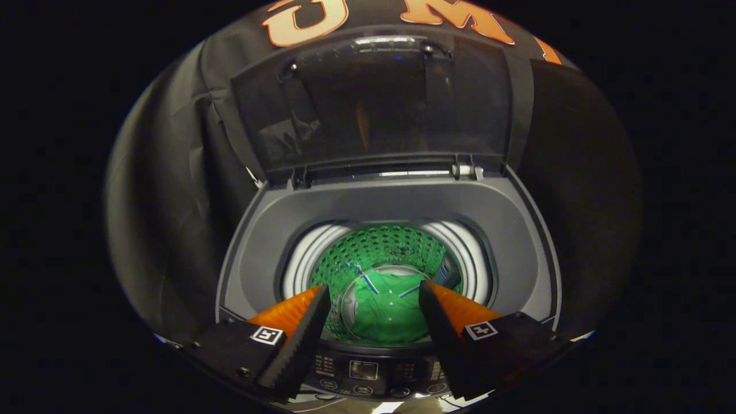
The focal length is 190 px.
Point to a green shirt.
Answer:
(387, 314)

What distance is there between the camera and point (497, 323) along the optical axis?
0.208ft

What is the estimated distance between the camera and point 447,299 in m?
0.11

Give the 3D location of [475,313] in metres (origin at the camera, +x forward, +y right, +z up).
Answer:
(0.086, 0.061, -0.068)

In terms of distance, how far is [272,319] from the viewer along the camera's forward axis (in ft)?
0.28

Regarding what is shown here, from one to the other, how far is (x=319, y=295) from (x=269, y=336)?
6.6cm

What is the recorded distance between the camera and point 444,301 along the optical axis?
108 mm

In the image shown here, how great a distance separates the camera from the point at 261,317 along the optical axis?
0.269 ft

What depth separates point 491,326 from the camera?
0.204 feet

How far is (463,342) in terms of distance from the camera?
0.06 metres

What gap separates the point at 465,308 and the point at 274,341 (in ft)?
0.36

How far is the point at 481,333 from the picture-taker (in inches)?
2.30

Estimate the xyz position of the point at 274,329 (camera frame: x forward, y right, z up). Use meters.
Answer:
(0.068, -0.050, -0.066)
